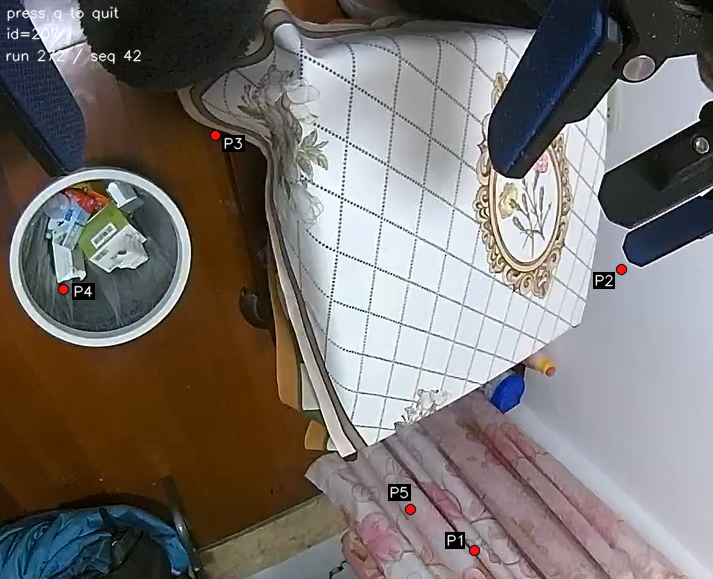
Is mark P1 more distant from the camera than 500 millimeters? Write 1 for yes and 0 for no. 1
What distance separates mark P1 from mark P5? 221 millimeters.
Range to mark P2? 1122 millimeters.
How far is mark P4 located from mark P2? 1227 millimeters.
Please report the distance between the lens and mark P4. 644 millimeters.
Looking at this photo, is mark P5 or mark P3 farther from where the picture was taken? Mark P5.
